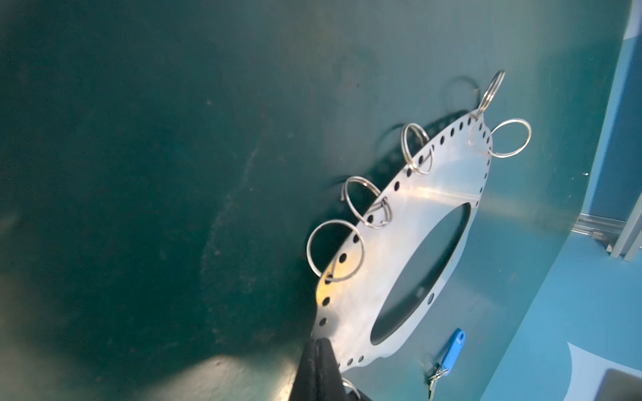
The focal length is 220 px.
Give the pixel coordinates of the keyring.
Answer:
[387, 212]

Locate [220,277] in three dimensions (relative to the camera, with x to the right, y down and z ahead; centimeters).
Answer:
(-3.1, 1.7, 7.4)

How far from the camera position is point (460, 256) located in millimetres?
182

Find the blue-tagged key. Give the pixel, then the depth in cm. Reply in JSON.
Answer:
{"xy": [451, 350], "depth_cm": 23.3}

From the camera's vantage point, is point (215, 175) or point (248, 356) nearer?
point (215, 175)

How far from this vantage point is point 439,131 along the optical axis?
11.7 cm

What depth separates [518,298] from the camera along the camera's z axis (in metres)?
0.379

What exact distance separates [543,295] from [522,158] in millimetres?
482

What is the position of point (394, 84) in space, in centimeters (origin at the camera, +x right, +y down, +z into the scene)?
(3.2, -5.3, 9.1)

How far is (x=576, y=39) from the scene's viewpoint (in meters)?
0.183

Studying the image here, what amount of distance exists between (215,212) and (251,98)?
3.2 cm

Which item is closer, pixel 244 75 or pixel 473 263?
pixel 244 75

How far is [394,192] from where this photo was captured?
0.105m

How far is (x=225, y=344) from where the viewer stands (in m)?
0.082

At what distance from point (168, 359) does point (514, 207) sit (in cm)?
29.2

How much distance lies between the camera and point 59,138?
0.046 m

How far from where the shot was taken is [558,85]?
19.2 centimetres

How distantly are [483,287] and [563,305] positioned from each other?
0.434 meters

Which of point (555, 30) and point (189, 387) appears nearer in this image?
point (189, 387)
